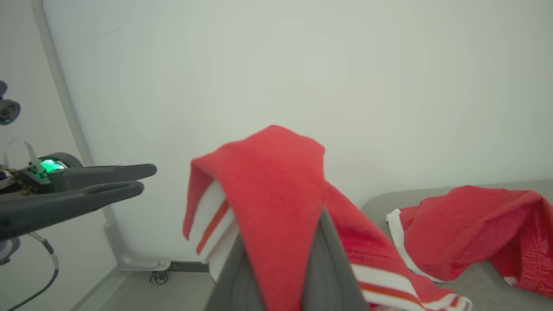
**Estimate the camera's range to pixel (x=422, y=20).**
45.1 cm.

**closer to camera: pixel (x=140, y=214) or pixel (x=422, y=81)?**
Pixel (x=422, y=81).

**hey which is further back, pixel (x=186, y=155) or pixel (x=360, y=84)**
Pixel (x=186, y=155).

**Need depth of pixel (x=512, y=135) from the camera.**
49.9 cm.

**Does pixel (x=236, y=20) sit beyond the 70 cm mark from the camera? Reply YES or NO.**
NO.

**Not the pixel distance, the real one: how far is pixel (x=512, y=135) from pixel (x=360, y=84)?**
39.8 cm.

